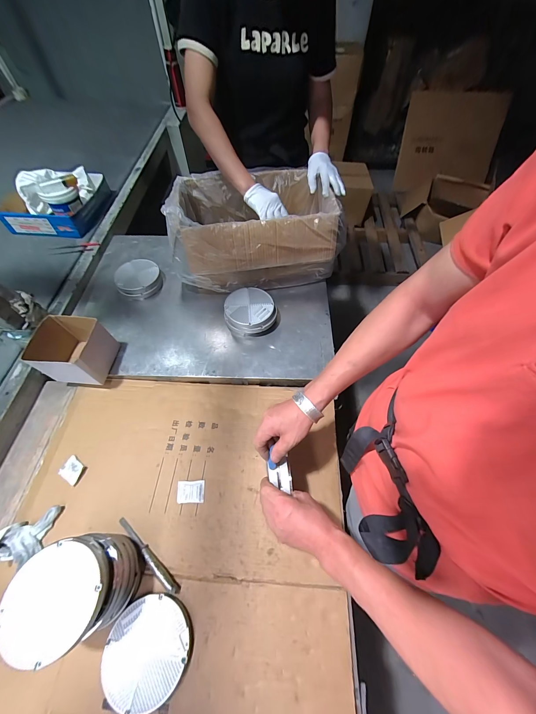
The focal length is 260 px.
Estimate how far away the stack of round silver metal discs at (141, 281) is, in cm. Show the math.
Opposite edges: (113, 279), (163, 279)
Actual size parallel to the image plane ≈ 15.8 cm
Apparent size = 163 − 113 = 50 px
Distance from the camera = focal length × actual size ÷ apparent size = 260 × 15.8 ÷ 50 = 82.2 cm
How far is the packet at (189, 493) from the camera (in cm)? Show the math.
Opposite edges: (176, 492), (204, 492)
Actual size parallel to the image plane ≈ 6.1 cm
Apparent size = 204 − 176 = 28 px
Distance from the camera = focal length × actual size ÷ apparent size = 260 × 6.1 ÷ 28 = 56.6 cm
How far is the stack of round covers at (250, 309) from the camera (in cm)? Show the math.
Opposite edges: (223, 312), (277, 312)
Actual size parallel to the image plane ≈ 15.7 cm
Apparent size = 277 − 223 = 54 px
Distance from the camera = focal length × actual size ÷ apparent size = 260 × 15.7 ÷ 54 = 75.6 cm
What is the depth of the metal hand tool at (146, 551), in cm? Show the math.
Opposite edges: (119, 519), (177, 593)
Actual size parallel to the image plane ≈ 18.5 cm
Apparent size = √((177 − 119)² + (593 − 519)²) = 94 px
Distance from the camera = focal length × actual size ÷ apparent size = 260 × 18.5 ÷ 94 = 51.2 cm
